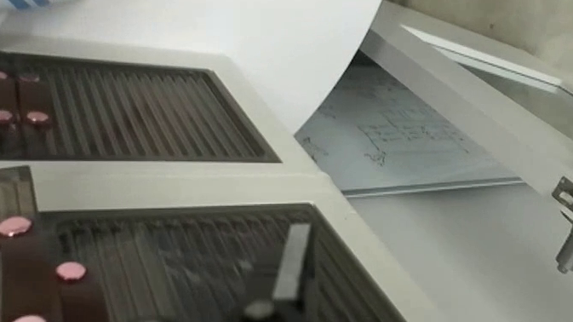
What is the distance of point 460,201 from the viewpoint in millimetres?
1308

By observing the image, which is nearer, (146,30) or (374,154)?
(146,30)

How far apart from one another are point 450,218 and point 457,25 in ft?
2.429

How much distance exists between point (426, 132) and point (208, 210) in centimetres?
108.5

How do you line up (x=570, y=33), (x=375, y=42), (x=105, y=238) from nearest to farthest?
(x=105, y=238) < (x=375, y=42) < (x=570, y=33)

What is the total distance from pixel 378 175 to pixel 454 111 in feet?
1.067

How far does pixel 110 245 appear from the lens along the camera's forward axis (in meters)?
0.407

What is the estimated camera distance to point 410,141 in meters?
1.401

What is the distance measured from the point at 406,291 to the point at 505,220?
3.163 feet

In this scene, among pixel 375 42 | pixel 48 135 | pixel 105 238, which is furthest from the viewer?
pixel 375 42

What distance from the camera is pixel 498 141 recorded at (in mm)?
837

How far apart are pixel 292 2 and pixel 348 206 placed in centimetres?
34.4

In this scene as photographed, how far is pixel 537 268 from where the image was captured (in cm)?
113.7

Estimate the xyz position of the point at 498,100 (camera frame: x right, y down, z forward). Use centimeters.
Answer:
(35.0, -10.2, 100.2)

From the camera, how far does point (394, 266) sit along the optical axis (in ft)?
1.370

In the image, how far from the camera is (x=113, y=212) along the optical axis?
435mm

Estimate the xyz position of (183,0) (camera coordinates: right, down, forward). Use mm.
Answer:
(-107, -171, 694)

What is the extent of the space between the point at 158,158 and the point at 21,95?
129 millimetres

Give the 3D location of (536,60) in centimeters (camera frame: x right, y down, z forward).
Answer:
(76.1, -30.9, 183.0)

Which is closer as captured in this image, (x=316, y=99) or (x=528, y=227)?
(x=316, y=99)

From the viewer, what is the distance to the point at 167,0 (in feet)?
2.254

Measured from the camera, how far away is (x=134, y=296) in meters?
0.373

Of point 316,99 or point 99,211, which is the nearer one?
point 99,211
